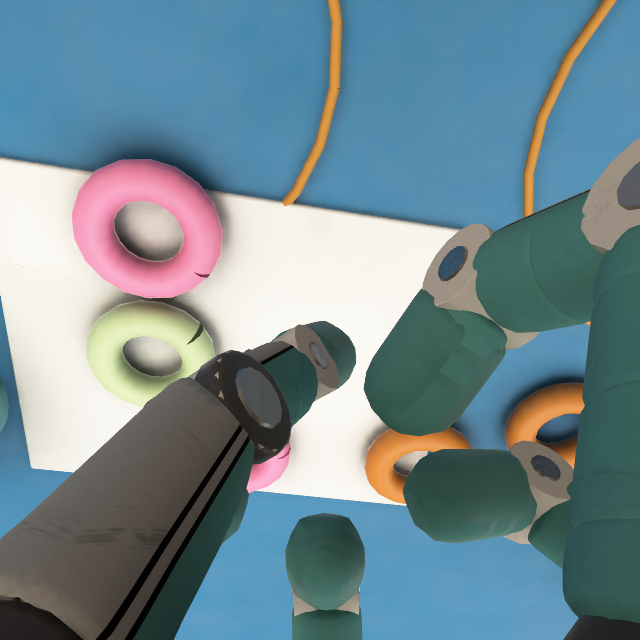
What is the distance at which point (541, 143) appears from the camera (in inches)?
8.39

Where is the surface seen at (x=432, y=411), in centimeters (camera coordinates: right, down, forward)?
(1.9, 1.5, 8.9)

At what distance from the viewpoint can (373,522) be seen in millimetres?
343

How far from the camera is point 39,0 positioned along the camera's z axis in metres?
0.184

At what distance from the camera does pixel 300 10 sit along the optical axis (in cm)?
18.7

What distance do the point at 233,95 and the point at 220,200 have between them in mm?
41

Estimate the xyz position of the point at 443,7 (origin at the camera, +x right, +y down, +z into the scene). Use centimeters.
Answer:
(4.3, -10.8, 18.7)

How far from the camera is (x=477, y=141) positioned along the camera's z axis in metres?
0.212

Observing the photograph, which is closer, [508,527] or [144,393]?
[508,527]

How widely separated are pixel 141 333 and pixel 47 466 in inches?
5.00

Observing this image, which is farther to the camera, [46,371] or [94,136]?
[46,371]

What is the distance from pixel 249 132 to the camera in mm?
209

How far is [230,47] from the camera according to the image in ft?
0.633

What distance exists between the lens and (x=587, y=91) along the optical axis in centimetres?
20.3

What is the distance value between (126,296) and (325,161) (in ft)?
0.354

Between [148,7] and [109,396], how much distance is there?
0.180 metres

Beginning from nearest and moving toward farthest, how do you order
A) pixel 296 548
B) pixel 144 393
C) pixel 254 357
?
pixel 254 357 < pixel 296 548 < pixel 144 393

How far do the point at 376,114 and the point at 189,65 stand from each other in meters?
0.071

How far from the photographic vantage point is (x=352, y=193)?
22.3 cm

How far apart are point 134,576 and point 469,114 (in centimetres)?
20.2

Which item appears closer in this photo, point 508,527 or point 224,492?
point 224,492

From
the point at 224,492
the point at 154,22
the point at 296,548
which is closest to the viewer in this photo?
the point at 224,492

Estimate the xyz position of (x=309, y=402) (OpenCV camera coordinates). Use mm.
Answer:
(-2, 16, 106)
